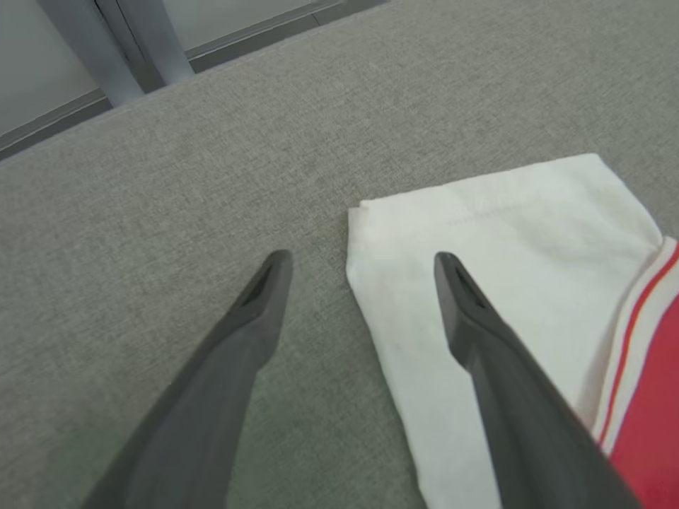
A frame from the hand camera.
Prompt: Estimate depth: the spot at column 158, row 141. Answer in millimetres. Use a full sentence.
Response: Measured from the camera, the spot at column 158, row 141 is 142 mm away.

Prompt: How far is the grey frame post @ column 132, row 42 from where the picture was taken, in millimetres? Use a full sentence.
Response: Along the camera's viewing axis, the grey frame post @ column 132, row 42 is 382 mm out.

Prompt: Give the depth of the spot at column 267, row 403 relative to the camera. Answer in millimetres. Use a full sentence.
Response: The estimated depth of the spot at column 267, row 403 from the camera is 114 mm.

Prompt: Is the spot at column 332, row 348 nearer the camera than the spot at column 605, row 203, or is it the reverse? Use a full sentence.
Response: Between the spot at column 332, row 348 and the spot at column 605, row 203, the one closer to the camera is the spot at column 332, row 348.

Prompt: Depth of the spot at column 192, row 375 from the viewer, in millimetres? Use a full sentence.
Response: The range from the camera to the spot at column 192, row 375 is 64 mm.

Prompt: what is distance of the spot at column 293, row 159 to the camera
Answer in millimetres. Use a full sentence.
Response: The camera is separated from the spot at column 293, row 159 by 142 mm.

